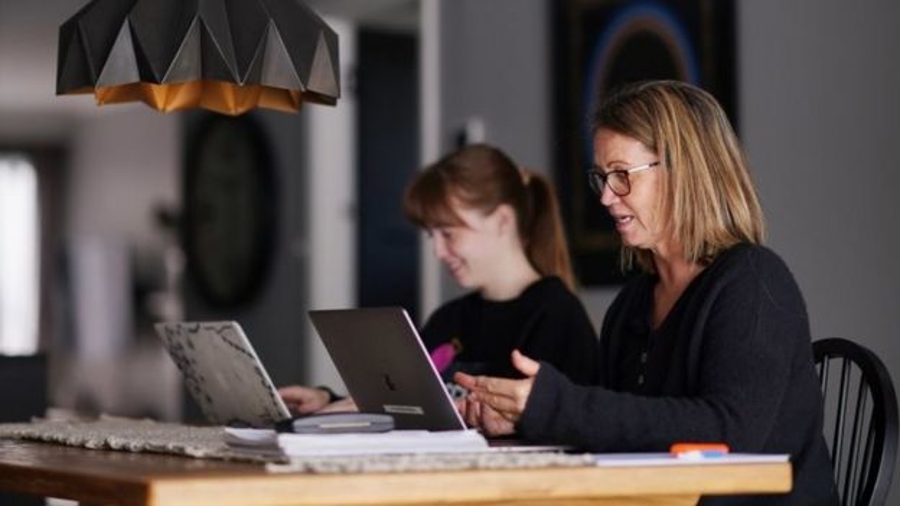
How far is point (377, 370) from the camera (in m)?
3.778
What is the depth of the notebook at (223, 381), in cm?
446.0
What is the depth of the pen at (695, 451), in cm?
313.7
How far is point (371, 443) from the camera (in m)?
3.095
